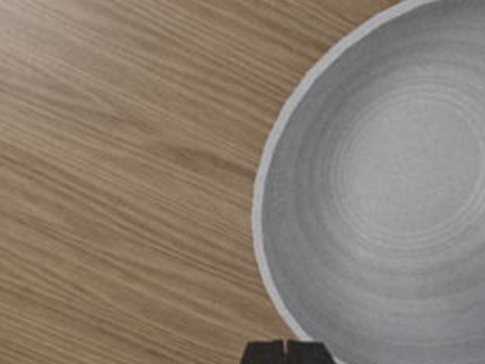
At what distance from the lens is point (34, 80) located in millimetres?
206

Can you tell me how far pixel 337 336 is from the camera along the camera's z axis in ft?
0.628

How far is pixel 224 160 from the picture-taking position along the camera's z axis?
217mm

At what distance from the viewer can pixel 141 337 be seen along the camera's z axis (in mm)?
243

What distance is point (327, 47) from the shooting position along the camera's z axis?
0.666 ft

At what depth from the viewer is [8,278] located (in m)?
0.233

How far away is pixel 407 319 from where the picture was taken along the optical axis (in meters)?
0.210
